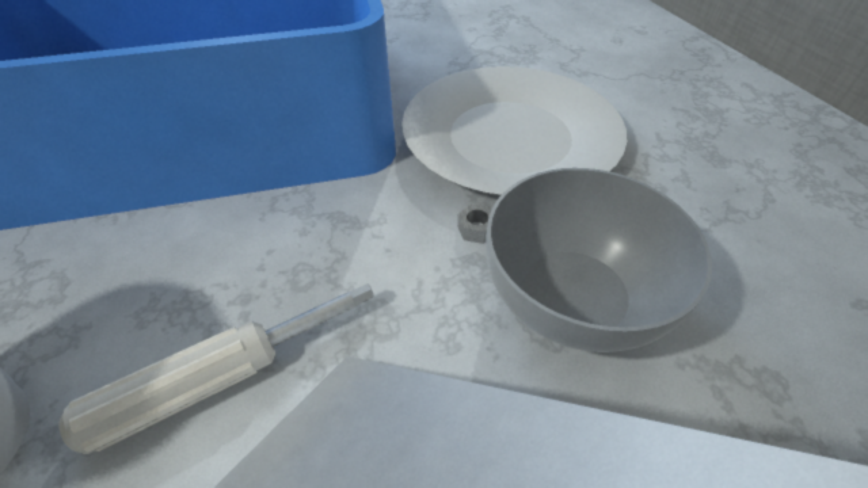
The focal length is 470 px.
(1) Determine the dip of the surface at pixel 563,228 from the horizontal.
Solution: 47°
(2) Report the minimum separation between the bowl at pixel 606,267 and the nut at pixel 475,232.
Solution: 1.6 cm
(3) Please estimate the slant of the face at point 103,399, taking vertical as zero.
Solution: 82°
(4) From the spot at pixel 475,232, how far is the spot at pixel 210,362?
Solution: 14.0 cm
